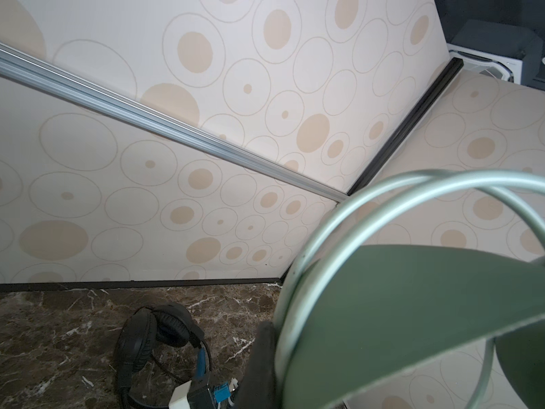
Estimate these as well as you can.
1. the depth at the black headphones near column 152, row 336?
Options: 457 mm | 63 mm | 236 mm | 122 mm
457 mm
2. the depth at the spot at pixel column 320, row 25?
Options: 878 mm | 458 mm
458 mm
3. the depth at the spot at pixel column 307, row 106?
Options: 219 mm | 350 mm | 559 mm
559 mm
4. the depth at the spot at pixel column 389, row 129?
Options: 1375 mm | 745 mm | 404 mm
745 mm
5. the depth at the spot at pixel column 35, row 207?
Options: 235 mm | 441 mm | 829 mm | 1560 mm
441 mm
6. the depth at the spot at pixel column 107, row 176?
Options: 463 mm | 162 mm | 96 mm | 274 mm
463 mm
